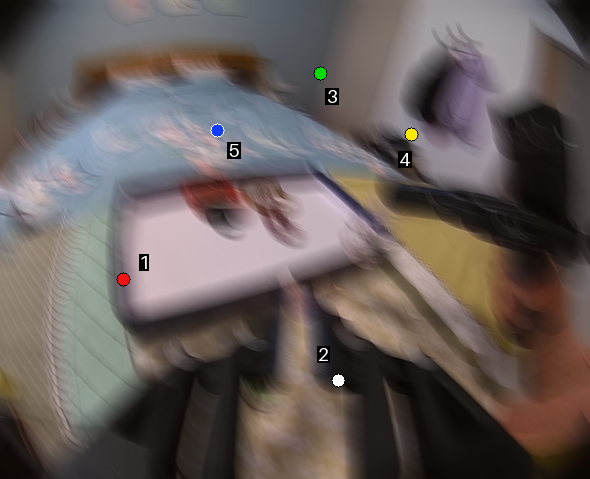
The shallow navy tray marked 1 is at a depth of 14.8 centimetres.
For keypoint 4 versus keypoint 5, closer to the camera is keypoint 5.
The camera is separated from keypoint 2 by 6.6 centimetres.
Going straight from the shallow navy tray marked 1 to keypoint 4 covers 202.3 centimetres.
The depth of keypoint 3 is 212.7 centimetres.
